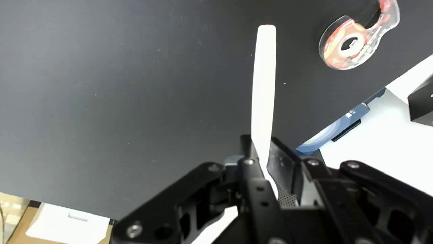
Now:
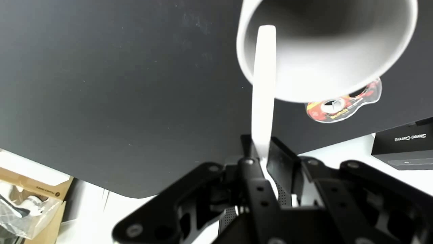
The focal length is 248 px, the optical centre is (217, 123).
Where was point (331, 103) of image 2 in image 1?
[348, 44]
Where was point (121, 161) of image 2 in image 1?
[149, 184]
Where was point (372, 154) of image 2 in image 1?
[411, 119]
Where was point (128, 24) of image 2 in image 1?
[124, 15]
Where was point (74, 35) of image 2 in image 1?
[77, 43]
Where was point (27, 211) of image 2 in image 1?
out of view
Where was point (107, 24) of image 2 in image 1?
[105, 20]
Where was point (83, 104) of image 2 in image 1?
[100, 123]
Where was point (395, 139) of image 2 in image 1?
[431, 96]
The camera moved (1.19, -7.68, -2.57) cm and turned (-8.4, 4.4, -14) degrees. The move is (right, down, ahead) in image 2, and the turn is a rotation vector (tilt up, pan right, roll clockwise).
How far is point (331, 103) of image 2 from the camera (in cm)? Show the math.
Match in image 1: (348, 44)
Lens distortion: small
Corrected for the turn = (348, 44) rotated by (8.4, -4.4, 14) degrees = (350, 39)
Parallax in y = 39 - 103 = -64 px
Pixels from centre = 39 - 123 = -84 px
Depth = (focal length * move down - pixels from centre * move ahead) / parallax = (248 * (-7.68) - (-84) * (-2.57)) / (-64) = (-1904.64 - 215.88) / (-64) = -2120.52 / (-64) = 33.1 cm
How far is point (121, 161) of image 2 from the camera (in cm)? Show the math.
Match in image 1: (149, 184)
Lens distortion: small
Corrected for the turn = (149, 184) rotated by (8.4, -4.4, 14) degrees = (121, 127)
Parallax in y = 127 - 161 = -34 px
Pixels from centre = 127 - 123 = 4 px
Depth = (focal length * move down - pixels from centre * move ahead) / parallax = (248 * (-7.68) - 4 * (-2.57)) / (-34) = (-1904.64 - (-10.28)) / (-34) = -1894.36 / (-34) = 55.7 cm
